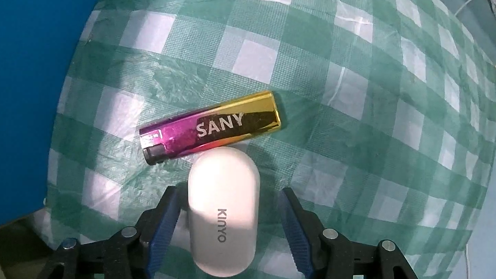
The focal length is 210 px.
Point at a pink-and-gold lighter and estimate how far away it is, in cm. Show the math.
Position in the image: (237, 120)
Opposite edges: (141, 147), (277, 109)
Size in the image = sqrt((277 - 141)**2 + (147 - 109)**2) = 141 px
Actual size ~ 7.8 cm
Depth = focal length * actual size / size in the image = 210 * 7.8 / 141 = 11.6 cm
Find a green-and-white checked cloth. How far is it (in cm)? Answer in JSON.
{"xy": [216, 10], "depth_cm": 11.9}
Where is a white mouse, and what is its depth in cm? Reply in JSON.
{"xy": [223, 179], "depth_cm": 9.7}
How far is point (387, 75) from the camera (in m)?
0.116
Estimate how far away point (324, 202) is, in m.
0.120
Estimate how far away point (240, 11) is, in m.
0.119
